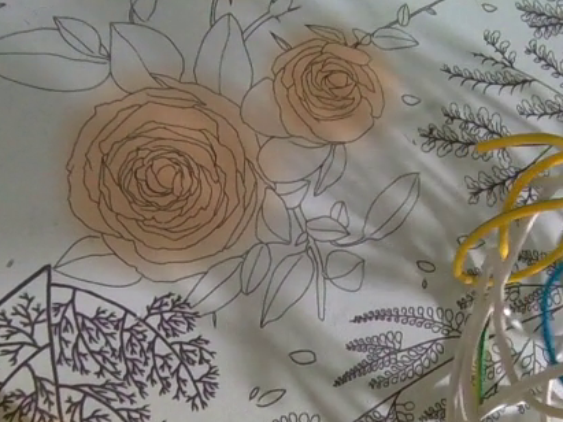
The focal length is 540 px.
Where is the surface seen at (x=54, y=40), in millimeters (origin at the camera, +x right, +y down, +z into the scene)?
(-46, -35, 116)

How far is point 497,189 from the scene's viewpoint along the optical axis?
0.126m

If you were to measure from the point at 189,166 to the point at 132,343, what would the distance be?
0.037 meters

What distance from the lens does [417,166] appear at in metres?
0.124

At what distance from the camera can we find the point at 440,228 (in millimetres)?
121

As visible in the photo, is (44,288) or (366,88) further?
(366,88)

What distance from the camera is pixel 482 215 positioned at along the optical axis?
4.87 inches

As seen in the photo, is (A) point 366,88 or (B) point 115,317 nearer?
(B) point 115,317

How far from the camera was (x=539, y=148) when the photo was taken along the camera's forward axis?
13.1 centimetres

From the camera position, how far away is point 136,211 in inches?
4.32

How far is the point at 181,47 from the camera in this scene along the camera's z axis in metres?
0.121

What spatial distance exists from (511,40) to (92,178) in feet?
0.357

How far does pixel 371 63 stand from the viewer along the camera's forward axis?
128 mm

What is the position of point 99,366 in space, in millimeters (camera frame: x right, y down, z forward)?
(-34, 29, 101)

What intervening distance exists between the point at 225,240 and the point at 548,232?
0.078 m

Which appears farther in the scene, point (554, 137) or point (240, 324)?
point (554, 137)

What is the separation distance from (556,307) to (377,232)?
4.8 cm

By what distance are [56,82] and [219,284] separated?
5.2cm

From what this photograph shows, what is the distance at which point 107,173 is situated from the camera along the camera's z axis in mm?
111

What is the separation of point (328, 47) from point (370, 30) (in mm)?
12

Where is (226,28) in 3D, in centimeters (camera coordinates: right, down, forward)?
(-1.2, -4.1, 12.4)
